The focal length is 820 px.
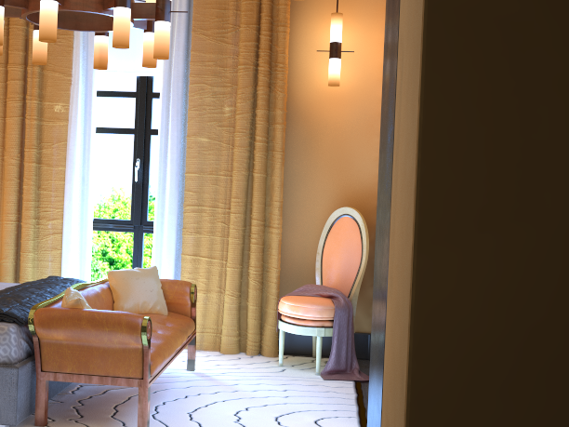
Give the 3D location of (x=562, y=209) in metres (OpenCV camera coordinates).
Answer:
(0.49, -0.01, 1.51)

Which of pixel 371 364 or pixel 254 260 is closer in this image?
pixel 371 364

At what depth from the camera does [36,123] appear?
6.23 meters

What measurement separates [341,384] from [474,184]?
4.09 metres

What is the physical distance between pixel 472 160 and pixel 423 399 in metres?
0.44

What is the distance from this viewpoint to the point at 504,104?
1505 mm

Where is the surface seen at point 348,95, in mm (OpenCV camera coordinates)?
(481, -898, 6293)

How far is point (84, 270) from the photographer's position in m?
6.35

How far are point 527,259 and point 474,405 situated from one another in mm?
279

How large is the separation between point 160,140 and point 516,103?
196 inches

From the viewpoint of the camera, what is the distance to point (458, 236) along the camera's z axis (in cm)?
152

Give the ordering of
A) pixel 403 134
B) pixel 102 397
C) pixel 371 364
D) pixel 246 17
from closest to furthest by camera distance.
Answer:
pixel 403 134, pixel 371 364, pixel 102 397, pixel 246 17

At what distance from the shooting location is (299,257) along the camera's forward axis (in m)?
6.35

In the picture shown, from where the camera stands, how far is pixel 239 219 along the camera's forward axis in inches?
242

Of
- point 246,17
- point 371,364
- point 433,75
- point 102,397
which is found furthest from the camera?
point 246,17

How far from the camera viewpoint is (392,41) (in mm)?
2237

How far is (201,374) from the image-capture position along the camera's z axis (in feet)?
18.0

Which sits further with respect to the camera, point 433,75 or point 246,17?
point 246,17

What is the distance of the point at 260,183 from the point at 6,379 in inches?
105

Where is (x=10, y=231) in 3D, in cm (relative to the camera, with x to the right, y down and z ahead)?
(-211, 14, 624)

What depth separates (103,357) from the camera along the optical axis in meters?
4.11

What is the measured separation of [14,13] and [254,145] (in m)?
2.23
